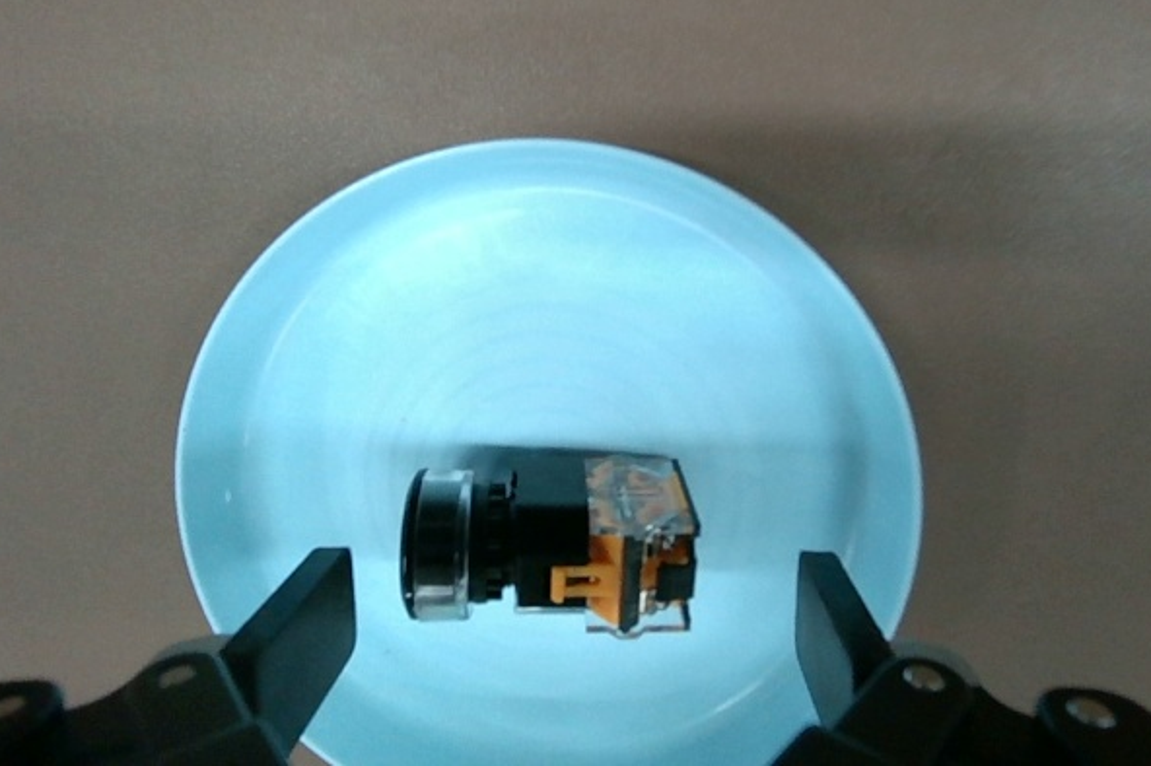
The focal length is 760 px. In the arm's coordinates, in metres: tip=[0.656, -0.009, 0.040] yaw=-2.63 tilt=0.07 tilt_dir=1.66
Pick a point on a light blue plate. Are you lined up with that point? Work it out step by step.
Light blue plate: pixel (541, 302)
Spot straight below the gripper: (577, 581)
Offset right in the picture ≈ -0.009 m
Offset up in the picture ≈ 0.059 m
Picture right, in the arm's axes = (cos(yaw), sin(yaw)) = (cos(-2.63), sin(-2.63)) = (-0.872, -0.490)
Picture up, in the arm's axes = (-sin(yaw), cos(yaw)) = (0.490, -0.872)
Move = offset right × picture right + offset up × picture up = -0.009 × (-0.872, -0.490) + 0.059 × (0.490, -0.872) = (0.037, -0.047) m
New position = tip + move = (0.656, -0.009) + (0.037, -0.047) = (0.693, -0.056) m
Distance to move = √(0.037² + (-0.047)²) = 0.060 m
Lined up (within 0.02 m)? 0.060 ≥ 0.02, so no
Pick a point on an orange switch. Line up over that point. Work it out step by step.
Orange switch: pixel (560, 539)
Spot straight below the gripper: (577, 581)
Offset right in the picture ≈ -0.003 m
Offset up in the picture ≈ 0.009 m
Picture right, in the arm's axes = (cos(yaw), sin(yaw)) = (cos(-2.63), sin(-2.63)) = (-0.872, -0.490)
Picture up, in the arm's axes = (-sin(yaw), cos(yaw)) = (0.490, -0.872)
Move = offset right × picture right + offset up × picture up = -0.003 × (-0.872, -0.490) + 0.009 × (0.490, -0.872) = (0.007, -0.006) m
New position = tip + move = (0.656, -0.009) + (0.007, -0.006) = (0.663, -0.015) m
Distance to move = √(0.007² + (-0.006)²) = 0.009 m
Lined up to begin with (within 0.02 m)? 0.009 < 0.02, so yes
